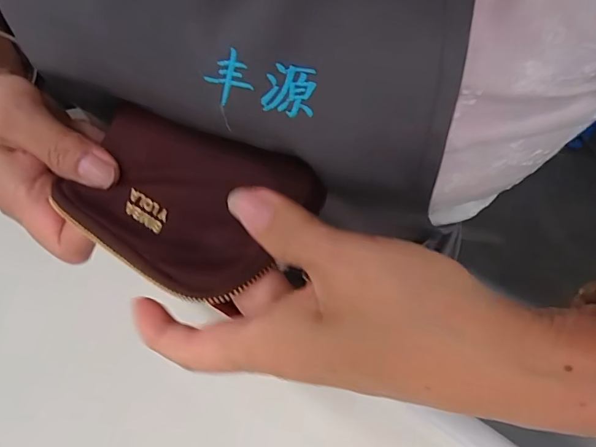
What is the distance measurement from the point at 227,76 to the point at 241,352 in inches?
3.74

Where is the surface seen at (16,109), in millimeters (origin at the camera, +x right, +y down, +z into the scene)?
(-128, -52, 192)

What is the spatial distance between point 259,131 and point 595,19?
0.11 metres

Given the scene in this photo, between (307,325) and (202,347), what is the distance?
0.145 feet

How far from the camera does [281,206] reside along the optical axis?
0.518ft

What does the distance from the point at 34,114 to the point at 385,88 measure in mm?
162

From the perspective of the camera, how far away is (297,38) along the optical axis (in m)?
0.13

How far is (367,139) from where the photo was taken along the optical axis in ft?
0.47

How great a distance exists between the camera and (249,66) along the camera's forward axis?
13.7 cm

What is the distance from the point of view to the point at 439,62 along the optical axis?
12.3 cm

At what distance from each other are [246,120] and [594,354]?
128mm

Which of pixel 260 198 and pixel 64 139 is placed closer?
pixel 260 198

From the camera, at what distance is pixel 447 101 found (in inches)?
5.12

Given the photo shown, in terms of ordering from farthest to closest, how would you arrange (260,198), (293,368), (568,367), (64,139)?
1. (64,139)
2. (260,198)
3. (293,368)
4. (568,367)

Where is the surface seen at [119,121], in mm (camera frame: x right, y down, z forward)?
(-89, -51, 211)

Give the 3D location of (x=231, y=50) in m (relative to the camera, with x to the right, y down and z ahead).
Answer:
(-0.021, -0.056, 0.137)

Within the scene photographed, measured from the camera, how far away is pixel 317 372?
13.9 cm

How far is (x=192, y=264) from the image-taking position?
0.17 metres

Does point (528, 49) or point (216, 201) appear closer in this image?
point (528, 49)

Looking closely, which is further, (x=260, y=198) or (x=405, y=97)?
(x=260, y=198)

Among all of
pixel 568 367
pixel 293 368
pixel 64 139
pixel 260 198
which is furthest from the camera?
pixel 64 139

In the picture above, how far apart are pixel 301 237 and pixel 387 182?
0.04 meters

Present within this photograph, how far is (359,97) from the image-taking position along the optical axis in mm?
135
